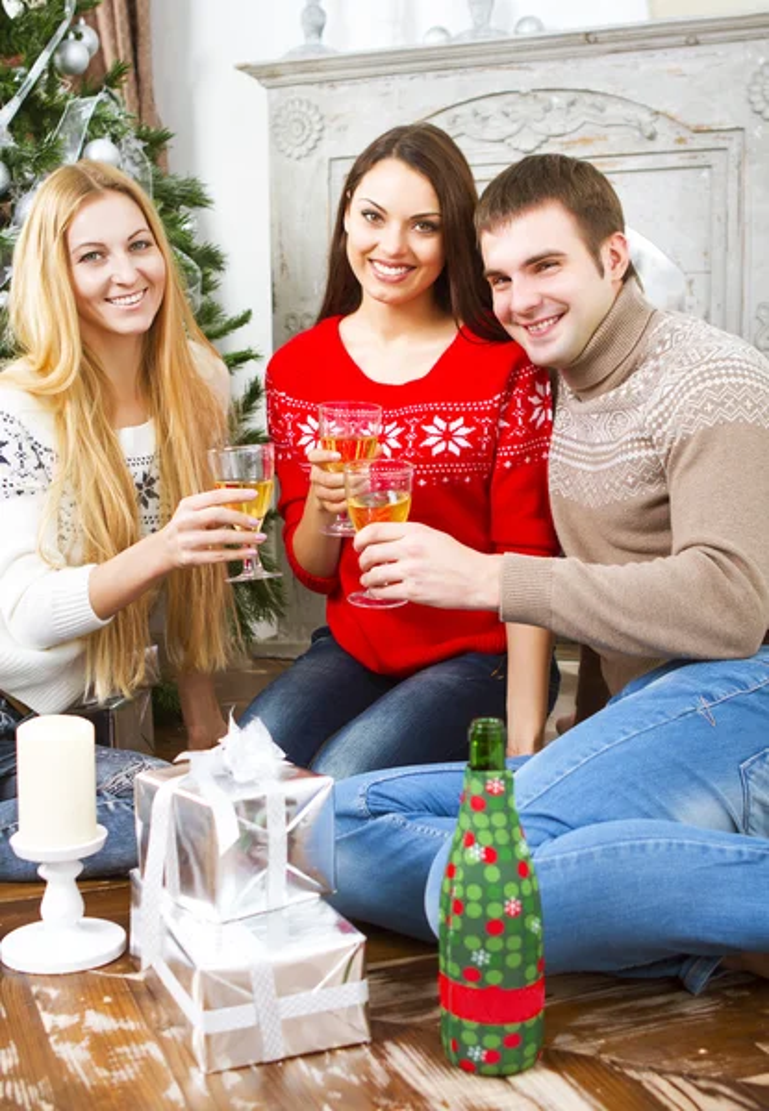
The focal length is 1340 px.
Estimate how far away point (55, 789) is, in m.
1.587
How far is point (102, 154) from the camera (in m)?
2.912
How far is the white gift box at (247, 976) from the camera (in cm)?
142.2
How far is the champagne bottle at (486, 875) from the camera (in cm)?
134.7
